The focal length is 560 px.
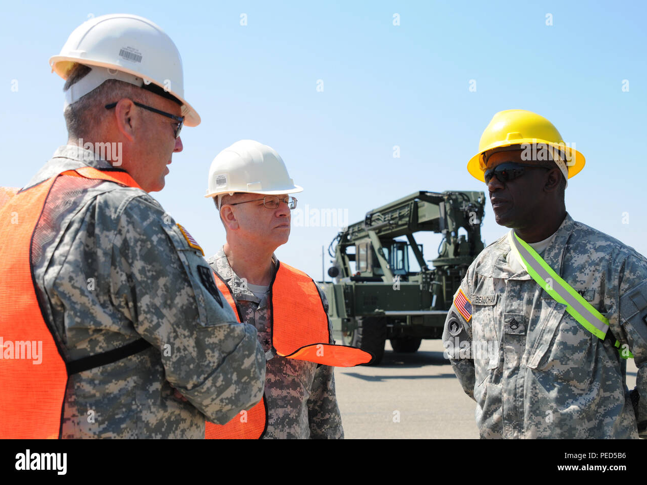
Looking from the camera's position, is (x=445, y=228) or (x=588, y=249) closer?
(x=588, y=249)

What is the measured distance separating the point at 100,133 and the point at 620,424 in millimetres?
2364

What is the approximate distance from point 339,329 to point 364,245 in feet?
11.2

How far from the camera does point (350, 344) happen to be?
12738mm

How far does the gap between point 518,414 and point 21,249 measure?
2.14 meters

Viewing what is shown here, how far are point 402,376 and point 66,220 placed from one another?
1064cm

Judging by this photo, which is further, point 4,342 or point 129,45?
point 129,45

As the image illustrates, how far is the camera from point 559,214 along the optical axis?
274 centimetres

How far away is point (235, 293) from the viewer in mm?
2656

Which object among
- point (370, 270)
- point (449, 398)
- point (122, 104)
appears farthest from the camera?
point (370, 270)

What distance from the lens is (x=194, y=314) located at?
144cm

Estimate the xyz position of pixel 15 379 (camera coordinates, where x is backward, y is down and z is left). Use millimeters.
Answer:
(-1367, 337, 754)

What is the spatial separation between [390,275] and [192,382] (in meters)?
13.3

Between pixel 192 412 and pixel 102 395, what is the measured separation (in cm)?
26

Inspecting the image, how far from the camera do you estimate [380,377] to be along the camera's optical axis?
11.3 meters

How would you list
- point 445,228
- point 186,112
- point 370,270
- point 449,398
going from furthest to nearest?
1. point 370,270
2. point 445,228
3. point 449,398
4. point 186,112

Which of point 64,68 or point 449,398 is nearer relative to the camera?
point 64,68

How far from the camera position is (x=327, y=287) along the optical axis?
46.0 feet

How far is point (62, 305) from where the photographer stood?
1382 millimetres

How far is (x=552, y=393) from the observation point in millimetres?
2452

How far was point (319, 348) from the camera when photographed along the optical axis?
249cm

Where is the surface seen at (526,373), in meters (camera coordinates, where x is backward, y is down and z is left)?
(-2.56, 0.60, -0.92)

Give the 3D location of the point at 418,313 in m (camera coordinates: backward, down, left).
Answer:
(-12.53, 1.58, -2.12)
